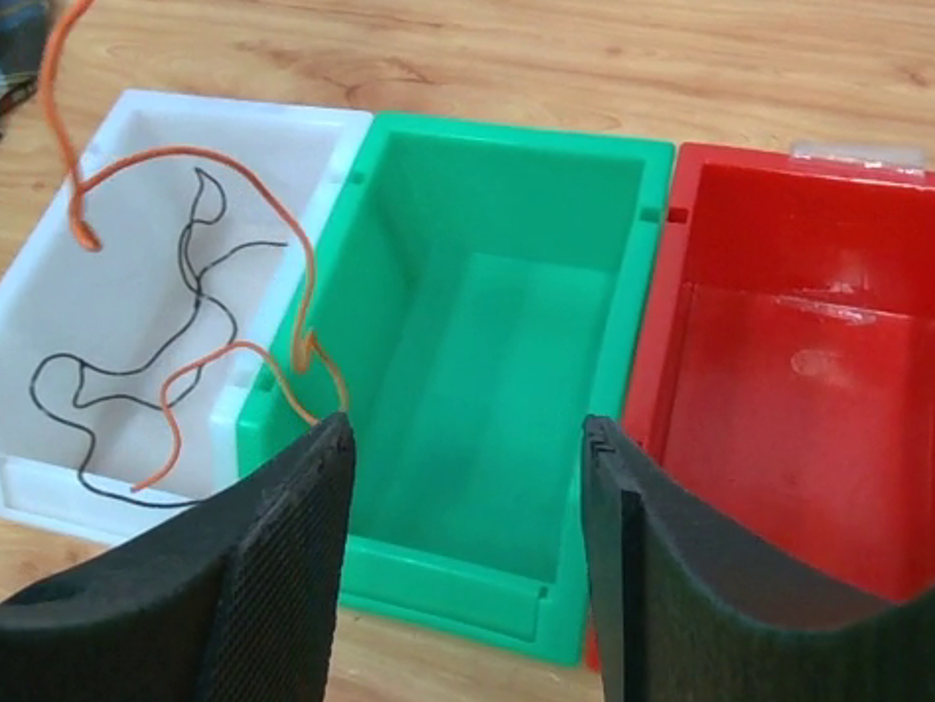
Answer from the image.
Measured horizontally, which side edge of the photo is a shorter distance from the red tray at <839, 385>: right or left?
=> Right
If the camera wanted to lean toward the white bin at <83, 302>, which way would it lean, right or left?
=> Left
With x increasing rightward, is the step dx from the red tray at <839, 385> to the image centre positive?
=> No
